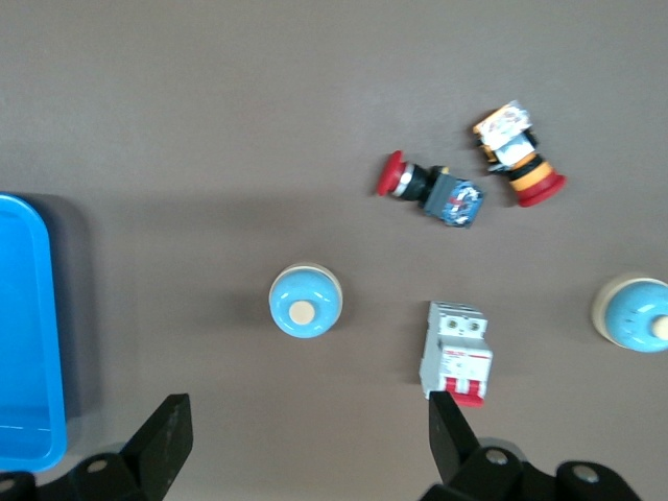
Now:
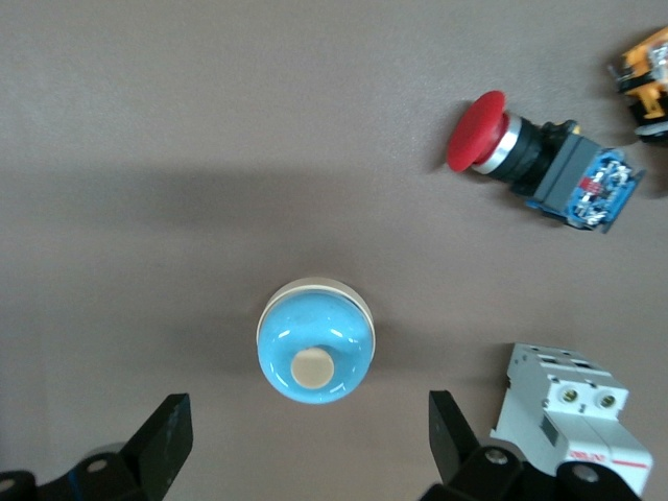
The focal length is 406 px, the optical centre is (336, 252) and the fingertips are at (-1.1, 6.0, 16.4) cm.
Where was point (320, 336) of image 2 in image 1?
[307, 295]
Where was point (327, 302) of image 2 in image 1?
[310, 275]
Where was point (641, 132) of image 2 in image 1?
[489, 169]
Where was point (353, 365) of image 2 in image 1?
[327, 313]
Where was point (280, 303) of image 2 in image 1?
[283, 276]
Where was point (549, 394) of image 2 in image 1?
[440, 324]
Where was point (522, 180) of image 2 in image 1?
[419, 199]
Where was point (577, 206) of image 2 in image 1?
[450, 213]
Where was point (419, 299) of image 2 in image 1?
[368, 274]
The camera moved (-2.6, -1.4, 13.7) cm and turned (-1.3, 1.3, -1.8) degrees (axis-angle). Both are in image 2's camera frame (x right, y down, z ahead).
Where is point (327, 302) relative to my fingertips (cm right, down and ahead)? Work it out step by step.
Same point in image 1: (310, 275)
Lens distortion: small
Without the rotation = (310, 275) rotated by (1.3, -1.3, 1.8) degrees = (300, 265)
Parallax in y = 265 - 302 = -37 px
Pixels from centre = 265 - 252 = 13 px
Depth = (focal length · move down - pixels from centre · move ahead) / parallax = (406 · (-1.4) - 13 · 13.7) / (-37) = (-568.4 - 178.1) / (-37) = -746.5 / (-37) = 20.2 cm
Right of the camera = (x - centre x) · depth / focal length = (327 - 336) · 20.2 / 406 = -0.4 cm
Down from the camera = (y - centre y) · depth / focal length = (302 - 252) · 20.2 / 406 = 2.5 cm
From the fingertips = (right, down, depth) - fingertips = (-0.4, 2.5, 20.2) - (-1.1, 6.0, 16.4) = (0.7, -3.5, 3.8) cm
If I closed now, would that point be between the fingertips? no
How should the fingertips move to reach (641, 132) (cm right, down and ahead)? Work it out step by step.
Same point in image 1: (489, 169)
Lens distortion: small
Without the rotation = (489, 169) rotated by (1.3, -1.3, 1.8) degrees = (482, 165)
Parallax in x = 482 - 641 = -159 px
Pixels from centre = 482 - 336 = 146 px
Depth = (focal length · move right - pixels from centre · move ahead) / parallax = (406 · (-2.6) - 146 · 13.7) / (-159) = (-1055.6 - 2000.2) / (-159) = -3055.8 / (-159) = 19.2 cm
Right of the camera ≈ 14.6 cm
Down from the camera ≈ -5.8 cm
From the fingertips = (right, down, depth) - fingertips = (14.6, -5.8, 19.2) - (-1.1, 6.0, 16.4) = (15.7, -11.8, 2.8) cm
If I closed now, would that point be between the fingertips? no
